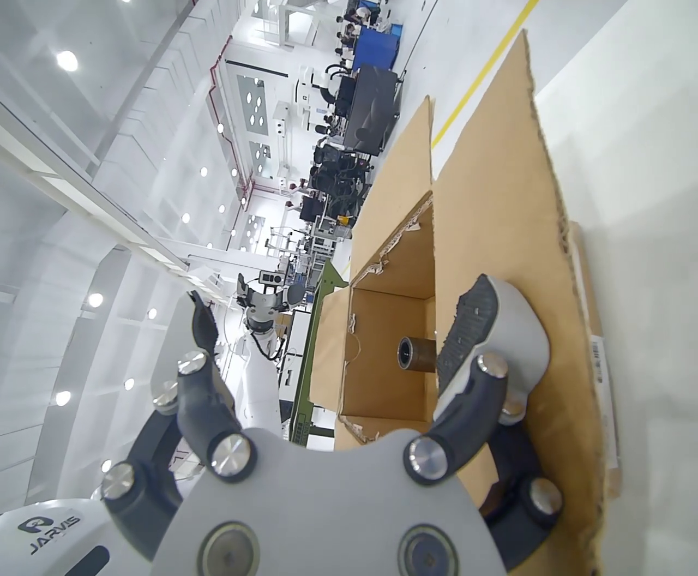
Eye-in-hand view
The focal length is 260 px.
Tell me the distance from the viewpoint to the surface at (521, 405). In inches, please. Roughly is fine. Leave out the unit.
3
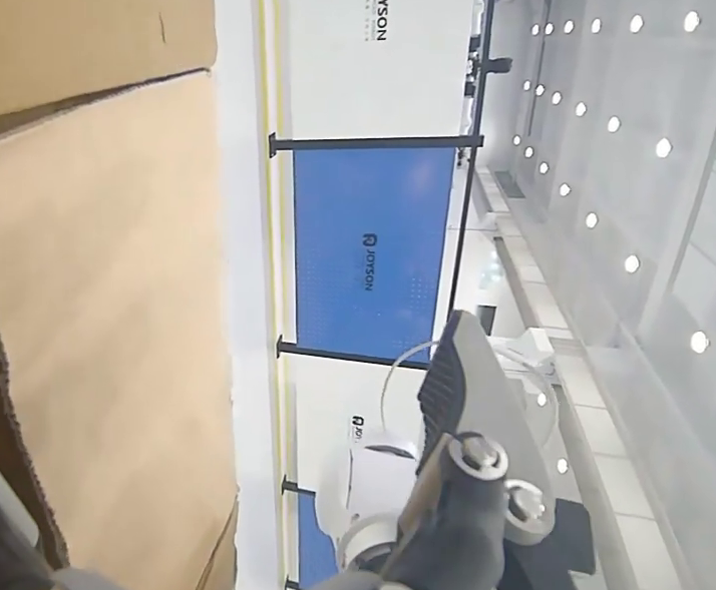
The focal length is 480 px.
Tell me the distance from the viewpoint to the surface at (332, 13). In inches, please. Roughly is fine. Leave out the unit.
98
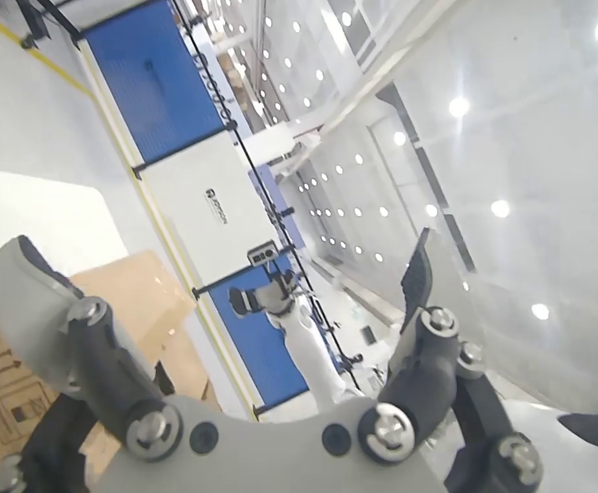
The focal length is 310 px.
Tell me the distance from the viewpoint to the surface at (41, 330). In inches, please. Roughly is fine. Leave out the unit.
3
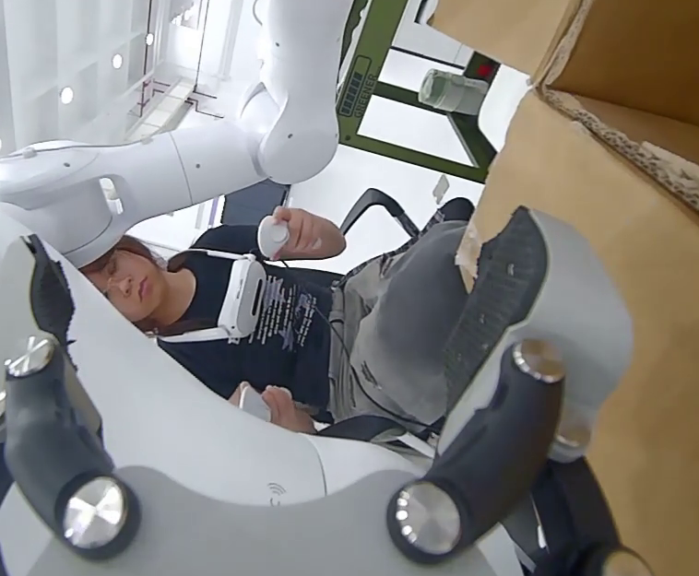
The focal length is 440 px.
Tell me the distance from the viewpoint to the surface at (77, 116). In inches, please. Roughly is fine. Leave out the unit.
202
